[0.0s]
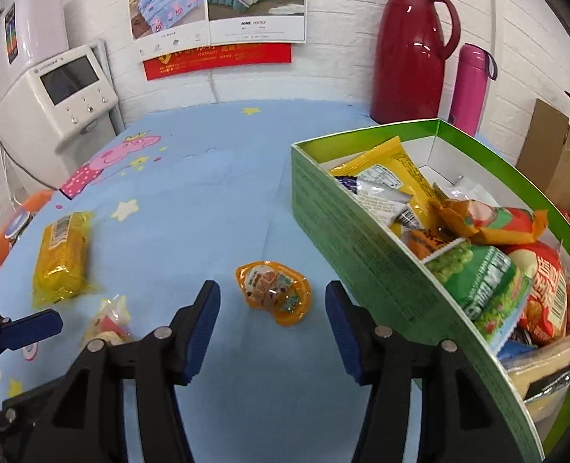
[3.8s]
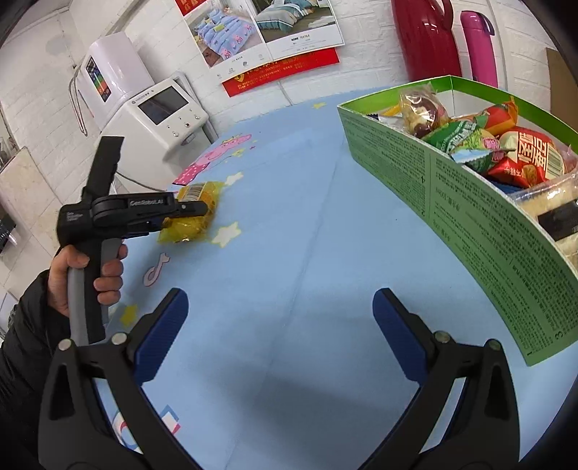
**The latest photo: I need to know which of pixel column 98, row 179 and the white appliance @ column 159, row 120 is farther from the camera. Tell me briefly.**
The white appliance @ column 159, row 120, it's more distant.

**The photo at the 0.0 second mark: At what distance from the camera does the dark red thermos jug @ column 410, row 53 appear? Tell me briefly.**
Close to 260 millimetres.

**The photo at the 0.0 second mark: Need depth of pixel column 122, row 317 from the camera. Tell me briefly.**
It's about 139 millimetres away.

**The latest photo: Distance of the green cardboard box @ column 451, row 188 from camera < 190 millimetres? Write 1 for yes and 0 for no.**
1

